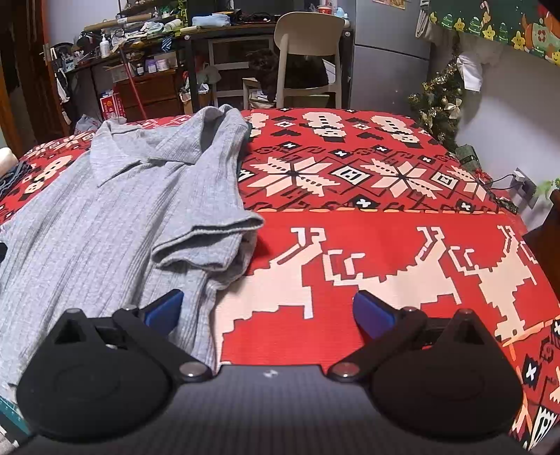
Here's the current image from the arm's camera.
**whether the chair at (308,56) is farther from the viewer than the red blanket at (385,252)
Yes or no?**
Yes

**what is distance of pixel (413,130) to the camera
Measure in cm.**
38.4cm

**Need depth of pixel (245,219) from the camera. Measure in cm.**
16.6cm

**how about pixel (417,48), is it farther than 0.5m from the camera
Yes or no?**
Yes

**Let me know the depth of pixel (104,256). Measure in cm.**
18.4cm

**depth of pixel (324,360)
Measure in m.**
0.129m

